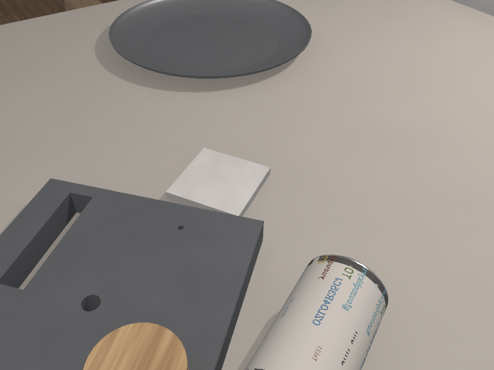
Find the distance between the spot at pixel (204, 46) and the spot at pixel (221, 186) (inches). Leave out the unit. 10.6
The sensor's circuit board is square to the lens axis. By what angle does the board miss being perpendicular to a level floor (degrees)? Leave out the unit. 42
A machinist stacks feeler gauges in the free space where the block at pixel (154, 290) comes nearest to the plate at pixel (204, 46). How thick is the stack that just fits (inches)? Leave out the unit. 7.4
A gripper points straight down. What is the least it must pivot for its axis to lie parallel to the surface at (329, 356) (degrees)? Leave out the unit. 65
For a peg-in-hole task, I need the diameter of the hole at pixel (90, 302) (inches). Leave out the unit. 0.5
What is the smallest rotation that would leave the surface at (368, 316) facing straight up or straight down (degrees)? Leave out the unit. 50
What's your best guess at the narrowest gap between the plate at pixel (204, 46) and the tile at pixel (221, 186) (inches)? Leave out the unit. 4.4
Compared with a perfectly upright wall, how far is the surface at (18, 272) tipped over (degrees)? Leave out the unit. 0
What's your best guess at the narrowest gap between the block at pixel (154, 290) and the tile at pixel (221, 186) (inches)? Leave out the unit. 0.5
